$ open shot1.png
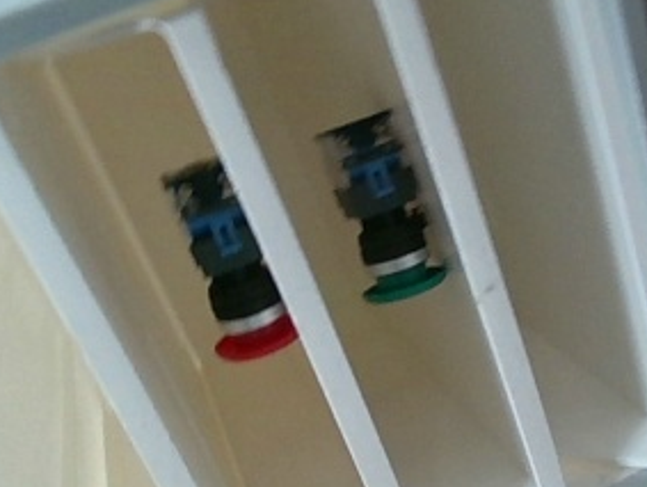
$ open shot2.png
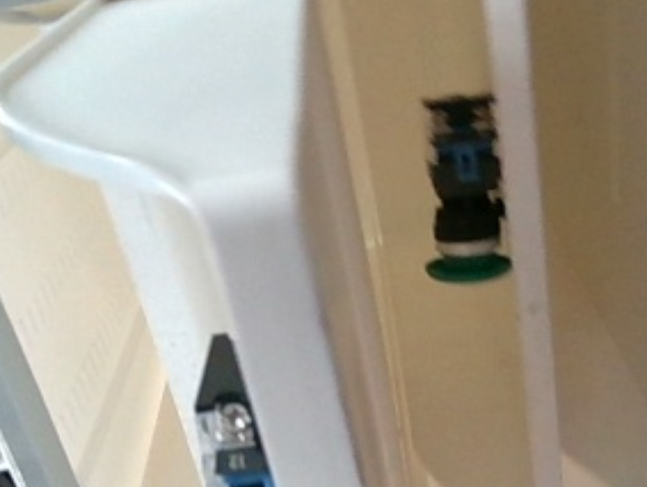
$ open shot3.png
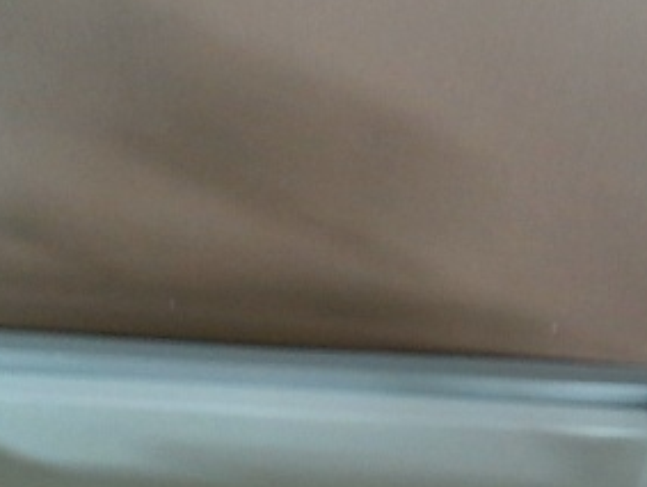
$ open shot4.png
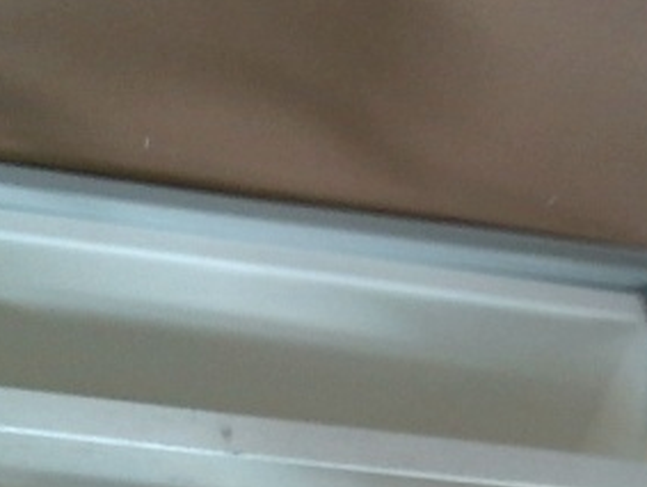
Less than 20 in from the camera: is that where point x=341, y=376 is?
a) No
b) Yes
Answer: b
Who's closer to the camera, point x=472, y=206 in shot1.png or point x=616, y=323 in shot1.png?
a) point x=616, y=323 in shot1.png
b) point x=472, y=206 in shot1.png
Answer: b
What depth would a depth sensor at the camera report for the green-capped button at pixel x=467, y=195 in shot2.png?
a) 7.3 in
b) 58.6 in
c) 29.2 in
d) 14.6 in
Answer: d
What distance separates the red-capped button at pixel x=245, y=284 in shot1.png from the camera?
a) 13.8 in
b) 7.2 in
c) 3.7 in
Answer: a
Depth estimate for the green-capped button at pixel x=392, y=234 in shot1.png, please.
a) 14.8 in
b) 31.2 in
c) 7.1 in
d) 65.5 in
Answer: a
